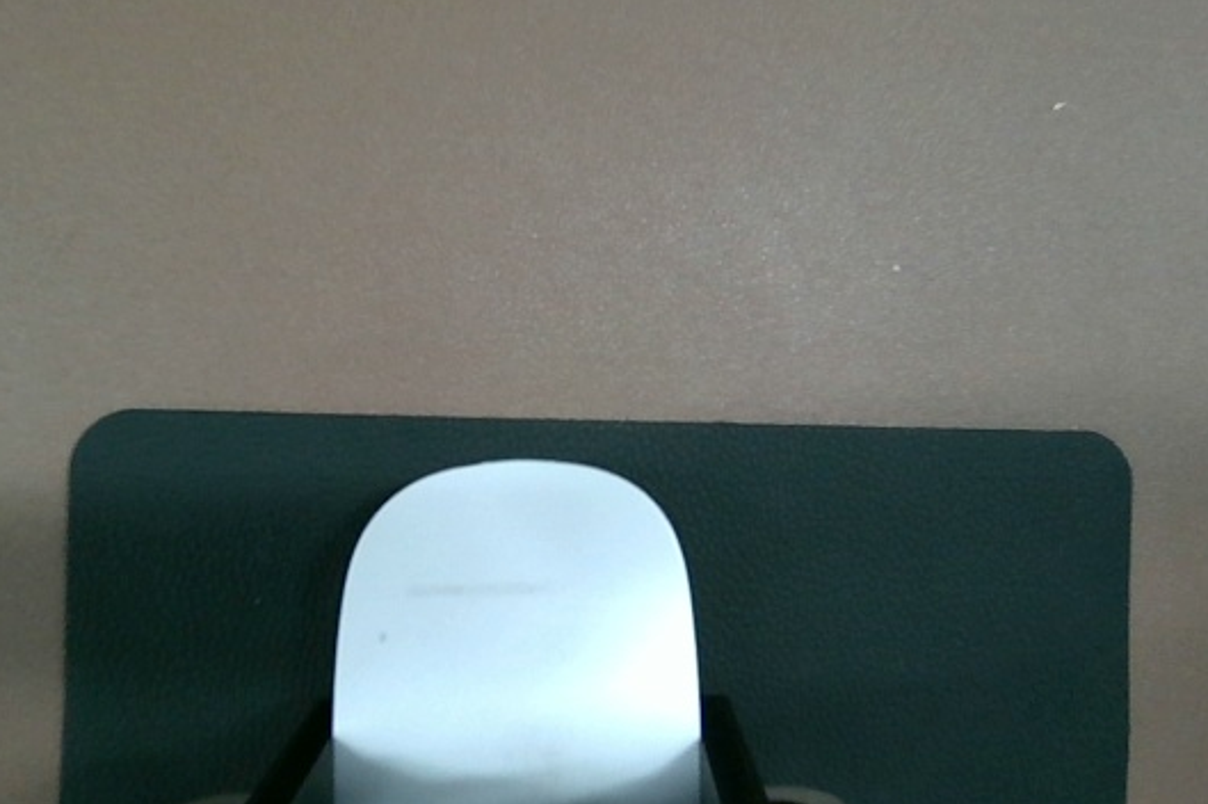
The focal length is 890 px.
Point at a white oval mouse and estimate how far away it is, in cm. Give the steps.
Position in the image: (517, 693)
Edge pixels: (332, 700), (699, 700)
Size in the image = 699 - 332 = 367 px
True size: about 6.0 cm
Depth = focal length * true size / size in the image = 890 * 6.0 / 367 = 14.6 cm
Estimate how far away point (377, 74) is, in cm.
16.5
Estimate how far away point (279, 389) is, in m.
0.162
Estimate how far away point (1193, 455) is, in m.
0.187
